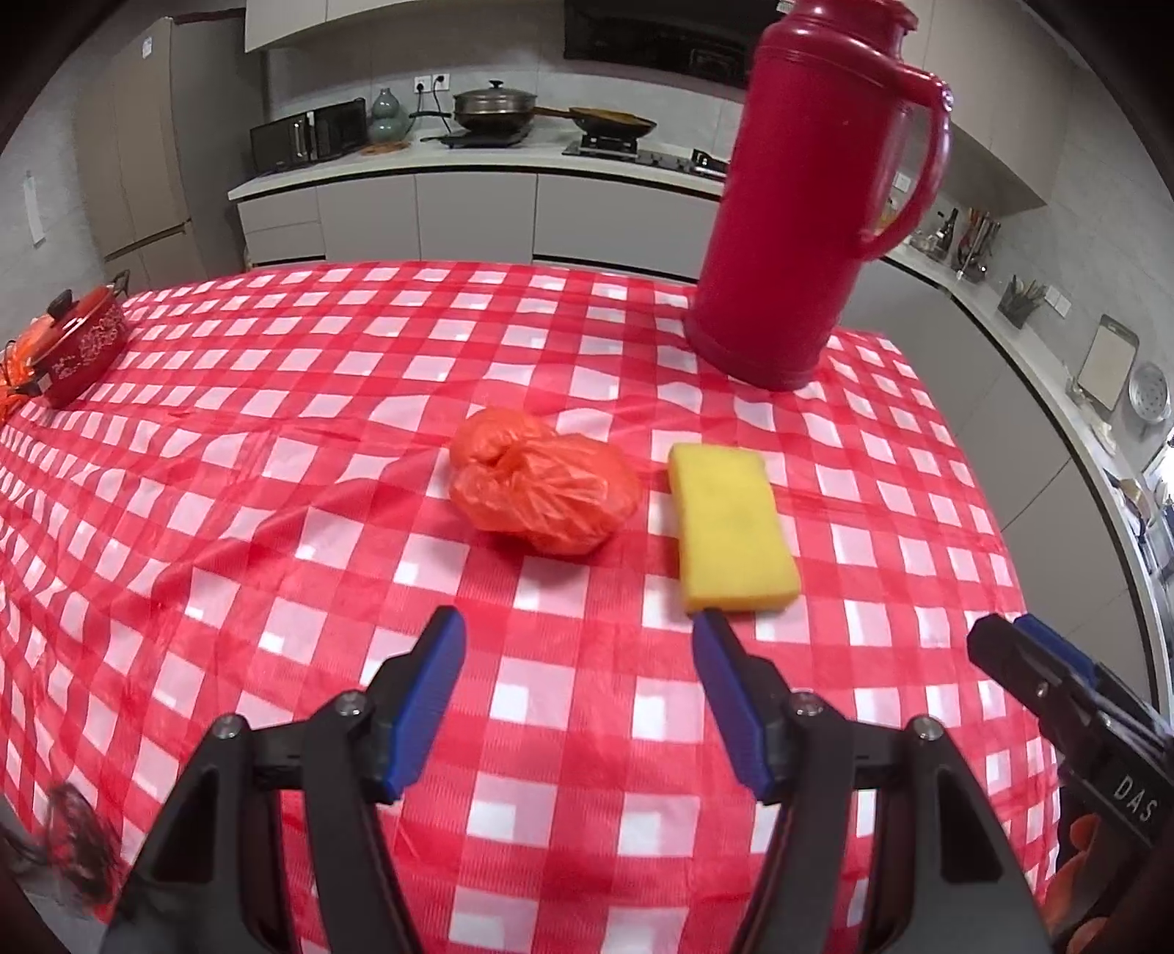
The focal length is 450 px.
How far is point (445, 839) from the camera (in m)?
0.141
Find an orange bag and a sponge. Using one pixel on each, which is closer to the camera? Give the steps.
Orange bag: at (560, 492), depth ≈ 19.1 cm
Sponge: at (735, 558), depth ≈ 21.2 cm
Comparison: 19.1 < 21.2
Closer to the camera: orange bag
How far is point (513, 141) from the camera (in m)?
1.228
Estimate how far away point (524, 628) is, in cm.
20.4
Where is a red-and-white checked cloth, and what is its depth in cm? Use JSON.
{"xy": [238, 528], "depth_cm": 21.1}
